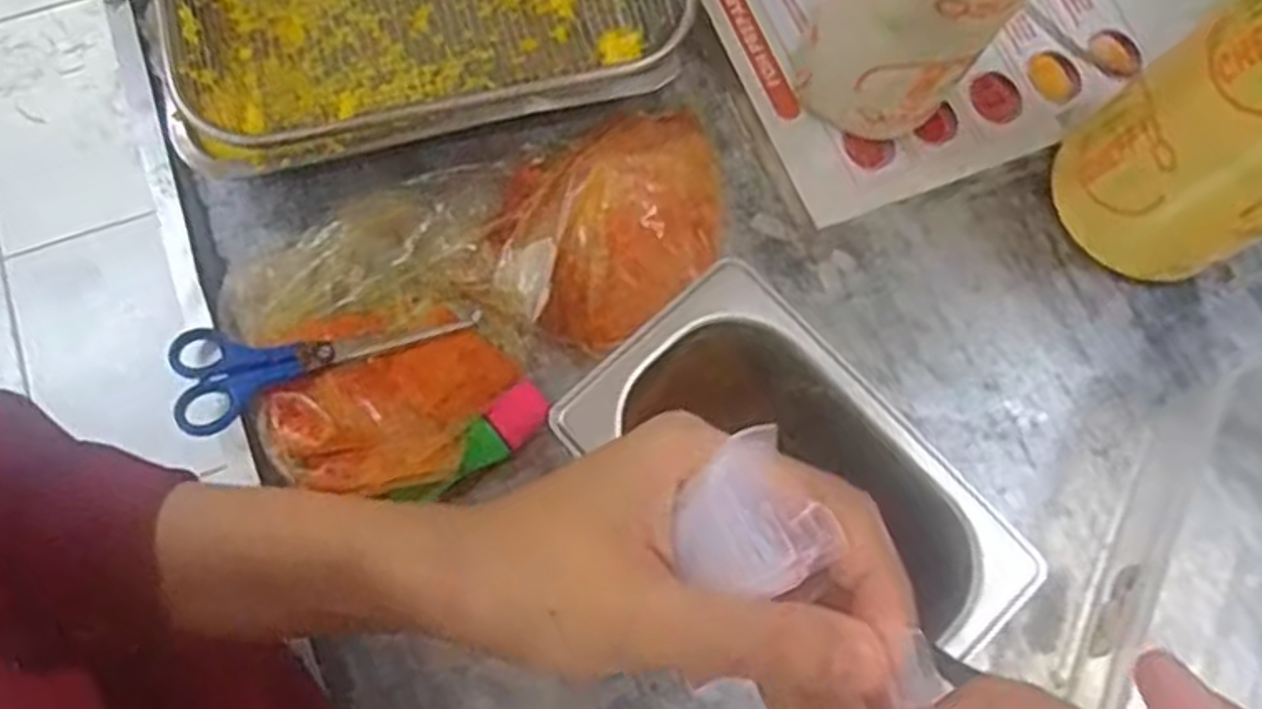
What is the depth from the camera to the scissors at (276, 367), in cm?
53.8
